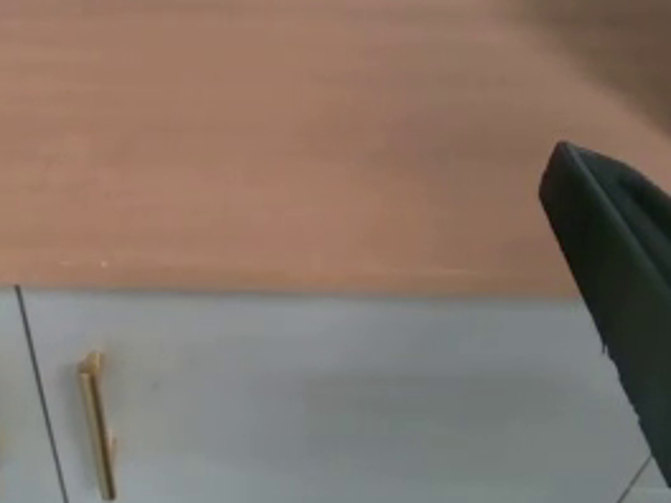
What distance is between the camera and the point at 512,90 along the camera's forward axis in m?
0.551

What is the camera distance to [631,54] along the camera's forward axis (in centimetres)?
59.9

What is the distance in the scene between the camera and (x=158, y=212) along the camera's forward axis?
43.1 centimetres

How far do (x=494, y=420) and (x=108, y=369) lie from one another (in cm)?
24.5

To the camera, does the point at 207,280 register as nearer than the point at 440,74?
Yes

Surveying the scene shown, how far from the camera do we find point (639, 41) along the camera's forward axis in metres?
0.611

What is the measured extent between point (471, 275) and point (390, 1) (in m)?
0.282

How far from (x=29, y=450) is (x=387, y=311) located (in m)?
0.283

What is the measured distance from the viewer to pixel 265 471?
590 mm

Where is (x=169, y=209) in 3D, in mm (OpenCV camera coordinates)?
(-90, -23, 434)

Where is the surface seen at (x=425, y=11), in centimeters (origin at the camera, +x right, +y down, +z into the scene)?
(6.4, -17.8, 62.1)

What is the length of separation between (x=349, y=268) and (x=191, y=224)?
0.277ft

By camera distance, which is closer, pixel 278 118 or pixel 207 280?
pixel 207 280

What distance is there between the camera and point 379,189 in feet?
1.527

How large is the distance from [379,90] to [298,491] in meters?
0.296

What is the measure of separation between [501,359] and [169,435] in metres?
0.218

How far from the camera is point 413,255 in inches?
16.98

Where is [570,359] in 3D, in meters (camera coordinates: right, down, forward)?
(0.129, 0.060, 0.498)

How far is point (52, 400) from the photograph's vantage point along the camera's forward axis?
1.637 feet

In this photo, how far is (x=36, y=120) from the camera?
47.7cm
